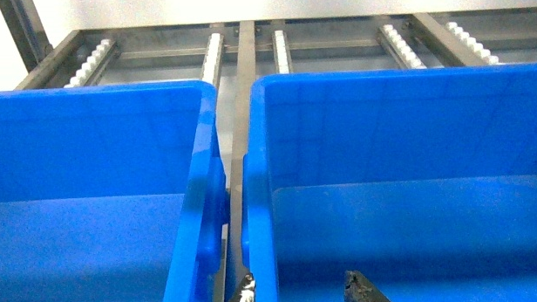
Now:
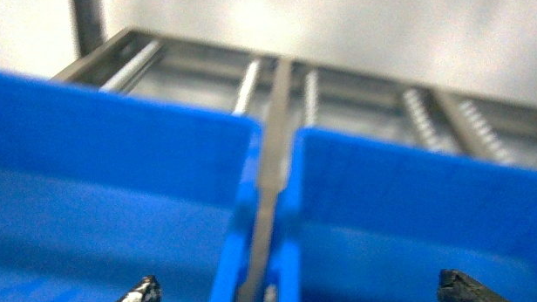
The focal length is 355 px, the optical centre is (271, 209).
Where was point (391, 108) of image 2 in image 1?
[373, 49]
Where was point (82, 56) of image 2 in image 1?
[32, 68]
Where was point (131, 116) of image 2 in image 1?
[67, 112]
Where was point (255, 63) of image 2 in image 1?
[217, 34]
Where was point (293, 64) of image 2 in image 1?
[255, 24]
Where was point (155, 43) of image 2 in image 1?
[108, 38]
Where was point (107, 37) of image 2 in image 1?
[56, 44]
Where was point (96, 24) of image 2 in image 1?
[38, 31]
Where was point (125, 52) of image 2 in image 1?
[77, 55]
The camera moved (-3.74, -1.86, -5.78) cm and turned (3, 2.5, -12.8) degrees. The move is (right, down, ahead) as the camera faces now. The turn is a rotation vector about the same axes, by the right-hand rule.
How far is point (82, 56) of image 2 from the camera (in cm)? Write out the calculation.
Same point in image 1: (32, 68)
Lens distortion: small
Without the rotation = (32, 68) rotated by (-3, -2.5, 12.8) degrees = (51, 34)
Shift in x = 51 − 82 = -31 px
Pixels from centre = 51 − 271 = -220 px
Depth = (focal length × move right − pixels from centre × move ahead) / shift = (355 × (-3.74) − (-220) × (-5.78)) / (-31) = (-1327.7 − 1271.6) / (-31) = -2599.3 / (-31) = 83.8 cm
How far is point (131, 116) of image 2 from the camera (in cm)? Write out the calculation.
Same point in image 1: (67, 112)
Lens distortion: small
Without the rotation = (67, 112) rotated by (-3, -2.5, 12.8) degrees = (75, 85)
Shift in x = 75 − 131 = -56 px
Pixels from centre = 75 − 271 = -196 px
Depth = (focal length × move right − pixels from centre × move ahead) / shift = (355 × (-3.74) − (-196) × (-5.78)) / (-56) = (-1327.7 − 1132.88) / (-56) = -2460.58 / (-56) = 43.9 cm
